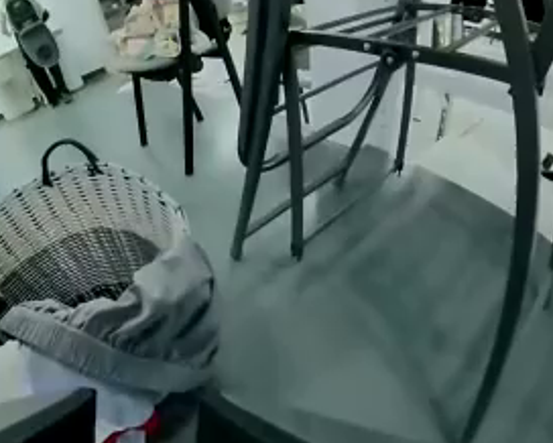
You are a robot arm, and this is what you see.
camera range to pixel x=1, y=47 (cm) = 237.1
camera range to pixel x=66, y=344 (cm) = 17.8
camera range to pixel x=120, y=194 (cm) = 45.0
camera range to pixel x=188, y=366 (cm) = 25.4
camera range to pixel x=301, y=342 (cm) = 64.3
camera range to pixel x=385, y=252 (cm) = 84.0
